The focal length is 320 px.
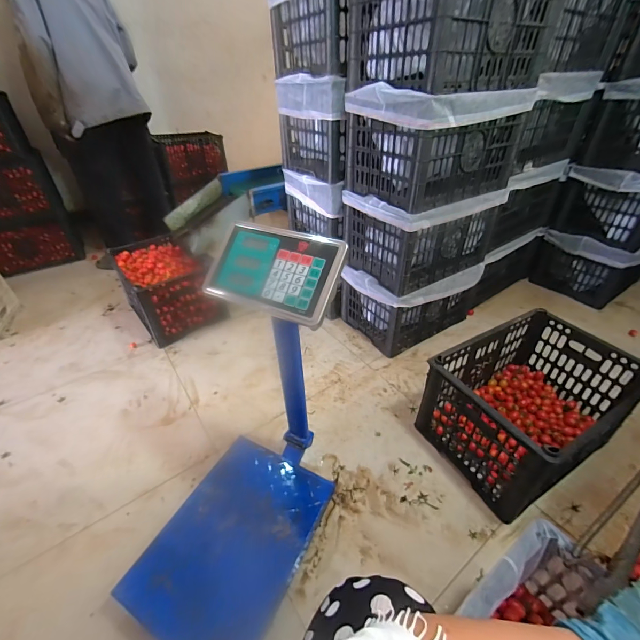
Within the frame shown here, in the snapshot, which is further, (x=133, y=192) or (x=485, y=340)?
(x=133, y=192)

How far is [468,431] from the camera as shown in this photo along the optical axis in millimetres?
853

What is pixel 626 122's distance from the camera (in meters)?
1.19

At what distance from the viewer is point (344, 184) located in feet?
3.67

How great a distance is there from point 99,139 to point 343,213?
4.863ft

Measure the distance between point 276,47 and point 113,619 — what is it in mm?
1641

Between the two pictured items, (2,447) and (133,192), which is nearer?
(2,447)

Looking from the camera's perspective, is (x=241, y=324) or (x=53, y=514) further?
(x=241, y=324)

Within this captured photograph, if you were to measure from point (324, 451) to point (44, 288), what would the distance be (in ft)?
5.77

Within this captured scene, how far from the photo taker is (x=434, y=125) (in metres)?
0.81

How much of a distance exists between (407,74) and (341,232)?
537 millimetres

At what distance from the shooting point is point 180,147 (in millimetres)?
2452

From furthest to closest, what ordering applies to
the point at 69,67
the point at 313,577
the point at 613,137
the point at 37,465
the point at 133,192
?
the point at 133,192, the point at 69,67, the point at 613,137, the point at 37,465, the point at 313,577

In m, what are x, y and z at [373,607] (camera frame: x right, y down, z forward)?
(0.058, 0.309, 0.349)

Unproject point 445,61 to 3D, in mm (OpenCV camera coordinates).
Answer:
(286, -589, 741)

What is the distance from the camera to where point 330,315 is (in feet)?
4.71

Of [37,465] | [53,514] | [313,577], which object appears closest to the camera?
[313,577]

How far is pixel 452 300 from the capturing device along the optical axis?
52.16 inches

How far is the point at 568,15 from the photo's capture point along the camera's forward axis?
914 millimetres

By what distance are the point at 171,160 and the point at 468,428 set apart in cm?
264.3

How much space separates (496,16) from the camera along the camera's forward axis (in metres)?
0.77

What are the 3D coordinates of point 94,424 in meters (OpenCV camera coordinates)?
(-0.723, 0.335, 1.043)

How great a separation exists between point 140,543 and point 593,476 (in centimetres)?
117.6
